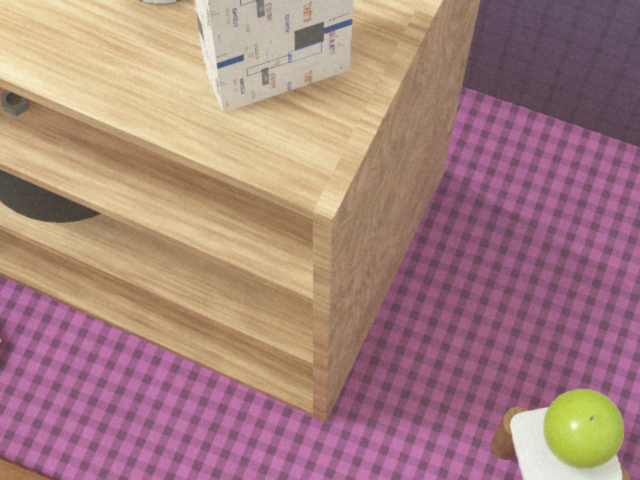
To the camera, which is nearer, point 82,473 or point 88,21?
point 88,21

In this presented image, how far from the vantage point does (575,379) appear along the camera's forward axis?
1.28 m

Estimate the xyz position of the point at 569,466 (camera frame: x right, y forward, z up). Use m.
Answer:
(0.223, 1.134, -0.202)

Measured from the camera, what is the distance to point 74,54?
85.1cm

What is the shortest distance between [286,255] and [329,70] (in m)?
0.18

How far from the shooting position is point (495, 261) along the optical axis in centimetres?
133.0

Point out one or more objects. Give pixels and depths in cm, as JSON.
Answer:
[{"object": "nut", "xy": [14, 108], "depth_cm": 100.6}]

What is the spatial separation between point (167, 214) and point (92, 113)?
0.16 metres

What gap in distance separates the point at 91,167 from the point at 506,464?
1.704 feet

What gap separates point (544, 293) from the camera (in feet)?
4.32

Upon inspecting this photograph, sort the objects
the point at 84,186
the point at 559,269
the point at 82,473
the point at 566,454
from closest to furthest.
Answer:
1. the point at 84,186
2. the point at 566,454
3. the point at 82,473
4. the point at 559,269

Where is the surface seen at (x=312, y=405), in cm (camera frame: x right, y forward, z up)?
(-0.7, 125.4, -16.3)

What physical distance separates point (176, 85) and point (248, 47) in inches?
3.43

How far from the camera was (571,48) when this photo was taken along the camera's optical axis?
1684 millimetres

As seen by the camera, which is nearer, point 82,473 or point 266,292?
point 266,292

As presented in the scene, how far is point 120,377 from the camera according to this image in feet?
4.20

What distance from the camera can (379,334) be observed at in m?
1.30

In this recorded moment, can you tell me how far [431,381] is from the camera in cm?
127.9
